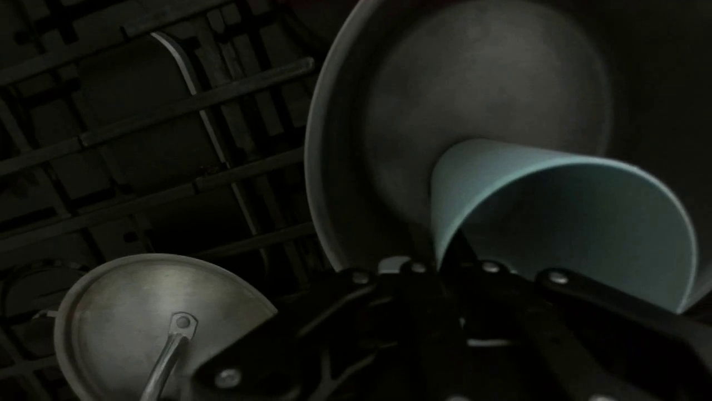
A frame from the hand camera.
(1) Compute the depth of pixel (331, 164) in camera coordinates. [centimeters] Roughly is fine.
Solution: Approximately 19 centimeters.
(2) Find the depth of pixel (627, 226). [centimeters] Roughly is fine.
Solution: Approximately 16 centimeters.
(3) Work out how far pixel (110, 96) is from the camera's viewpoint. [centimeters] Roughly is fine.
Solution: Approximately 29 centimeters.
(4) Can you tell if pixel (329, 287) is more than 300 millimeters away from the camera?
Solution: No.
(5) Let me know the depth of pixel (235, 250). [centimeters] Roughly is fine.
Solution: Approximately 30 centimeters.
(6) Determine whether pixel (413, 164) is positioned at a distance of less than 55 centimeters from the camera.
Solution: Yes.
